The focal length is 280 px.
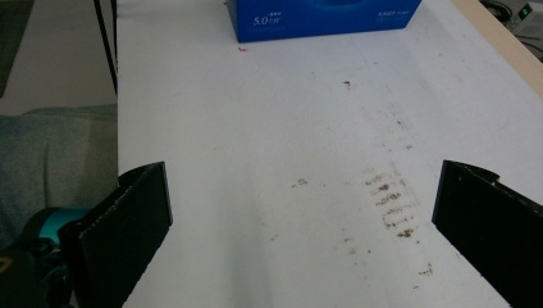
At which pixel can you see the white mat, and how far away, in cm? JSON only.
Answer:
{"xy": [269, 128], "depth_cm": 29.2}

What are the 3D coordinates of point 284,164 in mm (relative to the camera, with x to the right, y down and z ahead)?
(14, 11, 273)

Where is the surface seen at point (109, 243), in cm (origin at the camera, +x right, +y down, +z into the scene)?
(-3.7, 2.1, 6.4)

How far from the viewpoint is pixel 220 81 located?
12.50 inches

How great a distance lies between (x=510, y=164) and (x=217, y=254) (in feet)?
1.042

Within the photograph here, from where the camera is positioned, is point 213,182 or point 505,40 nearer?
point 213,182

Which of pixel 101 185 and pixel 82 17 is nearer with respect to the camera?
pixel 101 185

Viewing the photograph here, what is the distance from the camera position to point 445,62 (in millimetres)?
370

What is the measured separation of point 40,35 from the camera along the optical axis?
3.947ft

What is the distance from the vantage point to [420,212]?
261mm

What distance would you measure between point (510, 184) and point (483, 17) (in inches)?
12.34

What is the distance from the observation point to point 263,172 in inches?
10.50

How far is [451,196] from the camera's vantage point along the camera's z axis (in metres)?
0.085

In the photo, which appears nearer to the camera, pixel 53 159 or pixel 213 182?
pixel 213 182

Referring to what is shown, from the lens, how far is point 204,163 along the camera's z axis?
0.266 meters

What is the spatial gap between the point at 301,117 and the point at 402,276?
176 millimetres

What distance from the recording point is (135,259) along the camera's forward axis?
0.074 metres

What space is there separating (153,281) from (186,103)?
0.175m
